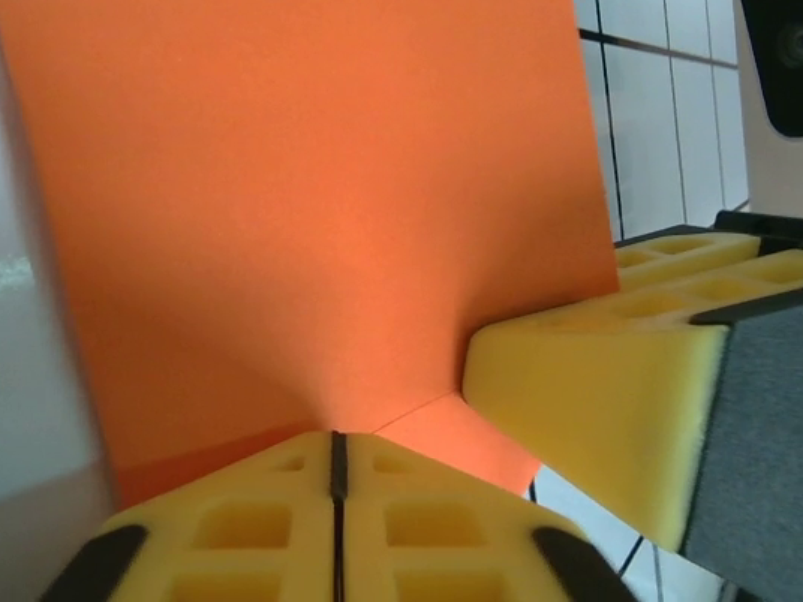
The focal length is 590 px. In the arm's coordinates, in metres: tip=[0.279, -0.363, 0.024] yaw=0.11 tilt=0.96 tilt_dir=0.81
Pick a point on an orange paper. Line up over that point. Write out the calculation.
Orange paper: at (306, 168)
Spot straight below the gripper: (275, 446)
Offset right in the image ≈ -0.006 m, after correcting for the viewing angle (in raw pixels, the point is right of the landing spot)
Offset up in the image ≈ 0.046 m
Image right, in the arm's axes = (cos(yaw), sin(yaw)) = (cos(0.11), sin(0.11)) = (0.994, 0.110)
Image up, in the arm's axes = (-sin(yaw), cos(yaw)) = (-0.110, 0.994)
Move = offset right * image right + offset up * image up = -0.006 * (0.994, 0.110) + 0.046 * (-0.110, 0.994) = (-0.011, 0.045) m
Goal = tip + move = (0.279, -0.363) + (-0.011, 0.045) = (0.268, -0.318) m
Length of the move = sqrt((-0.011)^2 + 0.045^2) = 0.046 m
Lined up to begin with (within 0.02 m)? 0.046 >= 0.02, so no
